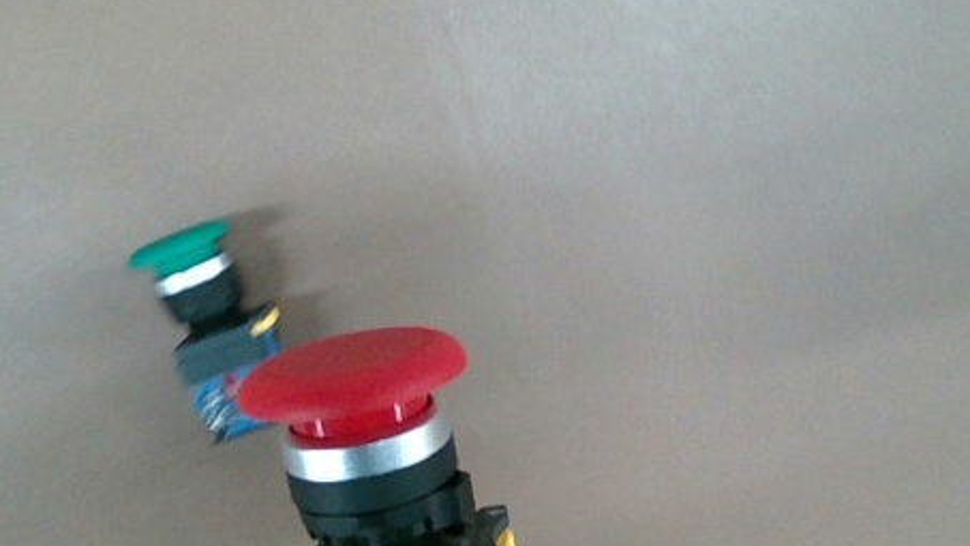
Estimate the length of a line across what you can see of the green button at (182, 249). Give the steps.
Physical span ≈ 3.5 cm
Opposite edges: (135, 268), (227, 232)
Apparent span = sqrt((227 - 135)^2 + (268 - 232)^2) = 99 px
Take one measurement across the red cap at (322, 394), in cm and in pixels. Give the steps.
Physical span ≈ 3.9 cm
Opposite edges: (245, 412), (466, 363)
Apparent span = sqrt((466 - 245)^2 + (412 - 363)^2) = 226 px
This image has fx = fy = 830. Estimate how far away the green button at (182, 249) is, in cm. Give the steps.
Depth = focal length * physical span / apparent span = 830 * 3.5 / 99 = 29.3 cm
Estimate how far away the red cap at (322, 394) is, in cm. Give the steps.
Depth = focal length * physical span / apparent span = 830 * 3.9 / 226 = 14.3 cm
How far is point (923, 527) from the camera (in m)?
0.357
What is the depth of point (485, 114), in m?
0.312
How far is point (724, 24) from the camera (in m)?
0.303
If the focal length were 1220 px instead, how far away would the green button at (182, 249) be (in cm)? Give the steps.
Depth = focal length * physical span / apparent span = 1220 * 3.5 / 99 = 43.1 cm
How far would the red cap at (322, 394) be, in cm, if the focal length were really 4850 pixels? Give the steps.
Depth = focal length * physical span / apparent span = 4850 * 3.9 / 226 = 83.7 cm
